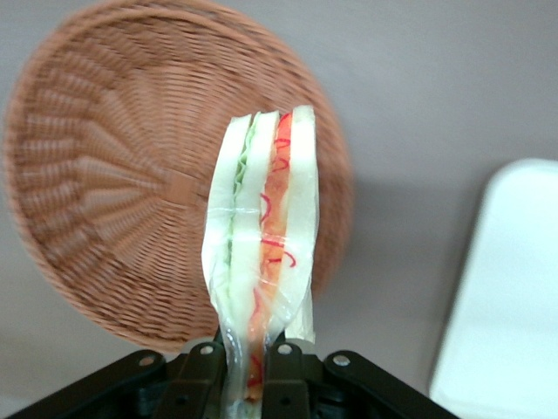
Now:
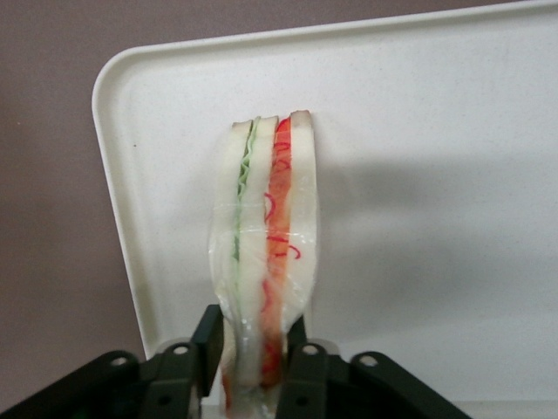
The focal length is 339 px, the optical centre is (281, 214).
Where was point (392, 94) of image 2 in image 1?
out of view
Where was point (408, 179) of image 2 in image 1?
out of view
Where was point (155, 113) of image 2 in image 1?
[520, 199]
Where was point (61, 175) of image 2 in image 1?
[426, 221]
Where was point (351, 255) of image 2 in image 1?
out of view
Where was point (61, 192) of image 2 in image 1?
[420, 232]
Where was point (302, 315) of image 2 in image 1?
on the gripper
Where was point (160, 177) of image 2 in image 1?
[502, 240]
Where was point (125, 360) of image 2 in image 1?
on the gripper
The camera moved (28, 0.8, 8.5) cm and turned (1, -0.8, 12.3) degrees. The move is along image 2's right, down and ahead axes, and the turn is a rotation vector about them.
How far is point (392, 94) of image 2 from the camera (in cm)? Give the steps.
In image 1: out of view, so can't triangulate
Depth by eye ≈ 19.2 cm
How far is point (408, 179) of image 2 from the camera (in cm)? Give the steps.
In image 1: out of view, so can't triangulate
Depth by eye ≈ 20.3 cm
